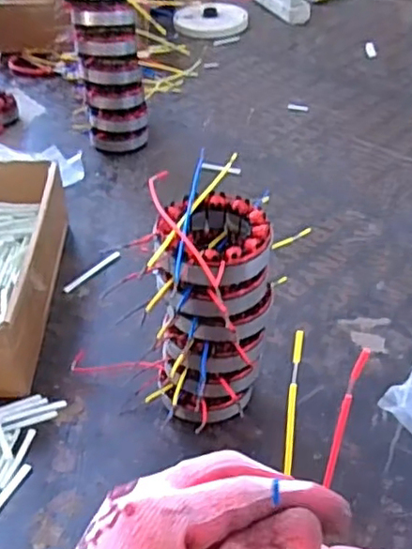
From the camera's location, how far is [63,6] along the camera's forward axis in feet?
2.906

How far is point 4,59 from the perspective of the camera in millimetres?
1233

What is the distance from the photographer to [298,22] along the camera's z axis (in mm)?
1374

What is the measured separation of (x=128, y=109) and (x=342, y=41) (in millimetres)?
574

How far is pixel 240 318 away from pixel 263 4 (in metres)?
1.155

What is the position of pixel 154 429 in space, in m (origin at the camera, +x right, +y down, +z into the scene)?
(-0.048, 0.143, 0.555)

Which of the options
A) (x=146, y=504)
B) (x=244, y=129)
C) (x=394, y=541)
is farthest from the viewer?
(x=244, y=129)

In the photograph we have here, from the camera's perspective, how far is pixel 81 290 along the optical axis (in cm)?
71.3

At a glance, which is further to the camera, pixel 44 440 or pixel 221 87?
pixel 221 87

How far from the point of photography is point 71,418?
1.841 ft

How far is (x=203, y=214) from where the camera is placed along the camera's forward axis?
0.491 metres

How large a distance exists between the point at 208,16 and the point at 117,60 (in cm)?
54.4

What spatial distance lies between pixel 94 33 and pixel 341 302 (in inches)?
19.94

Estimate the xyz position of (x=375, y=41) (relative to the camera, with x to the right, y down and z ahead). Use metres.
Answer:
(0.343, -0.460, 1.286)

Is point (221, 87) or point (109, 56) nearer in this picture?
point (109, 56)

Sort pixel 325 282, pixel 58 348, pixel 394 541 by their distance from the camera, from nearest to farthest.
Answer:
pixel 394 541 < pixel 58 348 < pixel 325 282

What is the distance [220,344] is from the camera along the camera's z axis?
1.640 feet

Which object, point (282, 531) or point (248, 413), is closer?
point (282, 531)

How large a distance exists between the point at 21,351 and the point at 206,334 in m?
0.196

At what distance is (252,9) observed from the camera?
4.758 ft

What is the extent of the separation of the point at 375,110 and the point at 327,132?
0.376 feet

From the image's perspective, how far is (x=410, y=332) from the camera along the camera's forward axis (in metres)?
0.639

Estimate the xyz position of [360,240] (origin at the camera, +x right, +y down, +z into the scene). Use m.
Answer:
(0.196, -0.041, 0.775)
